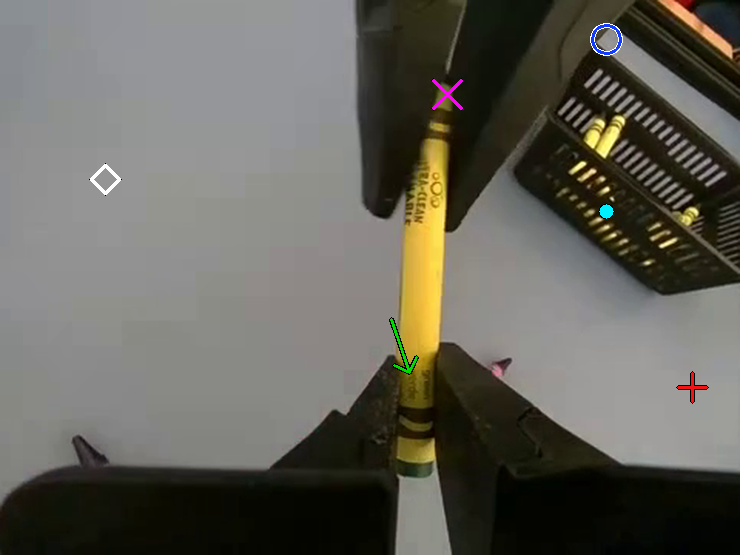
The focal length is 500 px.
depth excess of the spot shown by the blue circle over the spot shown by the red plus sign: 6.5 inches
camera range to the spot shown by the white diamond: 8.2 inches
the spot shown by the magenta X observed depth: 4.2 inches
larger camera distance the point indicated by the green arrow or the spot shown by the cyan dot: The spot shown by the cyan dot
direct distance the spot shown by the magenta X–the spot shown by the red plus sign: 11.3 inches
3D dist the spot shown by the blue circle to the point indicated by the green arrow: 19.5 inches
